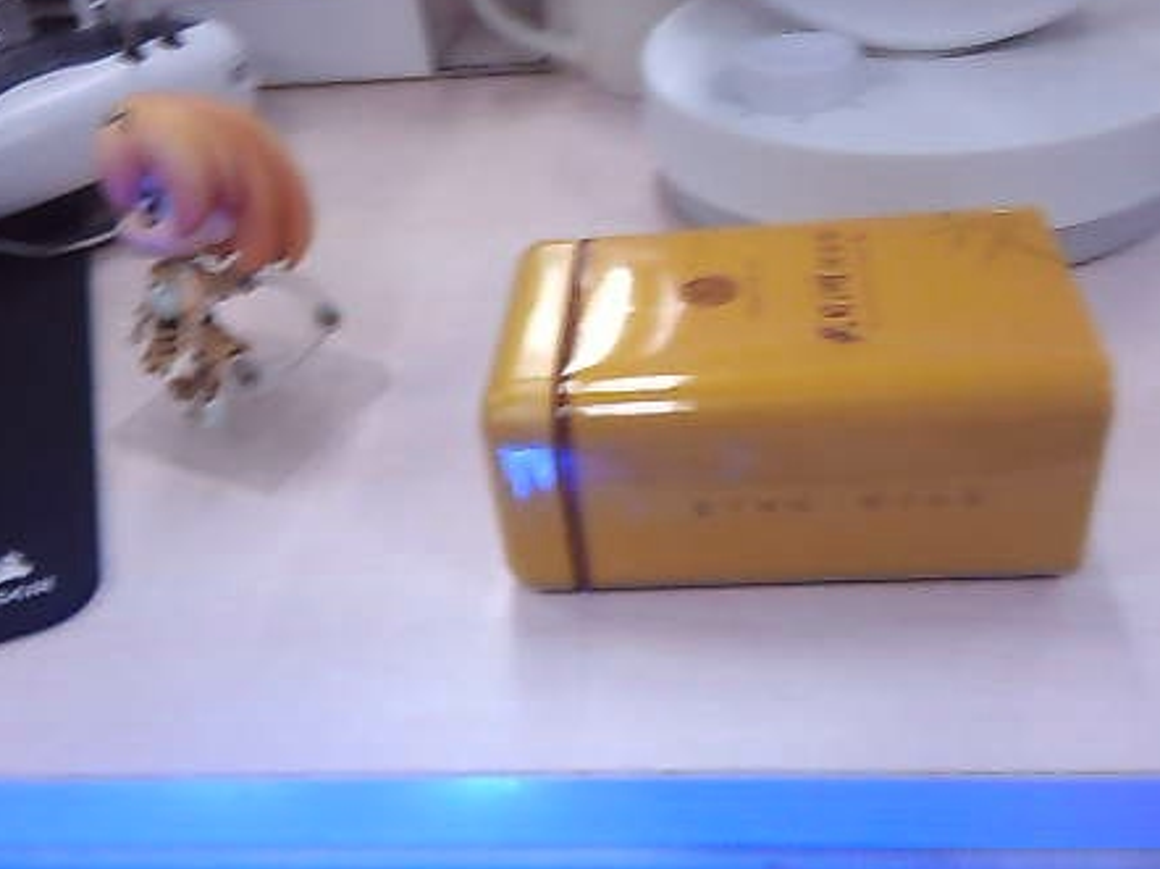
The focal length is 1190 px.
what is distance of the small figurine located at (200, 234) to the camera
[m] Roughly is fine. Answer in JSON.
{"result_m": 0.32}

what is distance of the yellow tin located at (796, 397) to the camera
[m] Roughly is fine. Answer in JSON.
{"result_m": 0.25}

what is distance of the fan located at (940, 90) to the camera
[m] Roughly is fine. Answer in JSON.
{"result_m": 0.39}

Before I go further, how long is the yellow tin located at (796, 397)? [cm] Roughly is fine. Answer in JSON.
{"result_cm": 13}

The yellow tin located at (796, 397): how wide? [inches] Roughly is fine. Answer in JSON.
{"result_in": 4}

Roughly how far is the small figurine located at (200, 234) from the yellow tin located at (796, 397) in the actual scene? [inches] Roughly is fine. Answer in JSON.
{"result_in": 7}

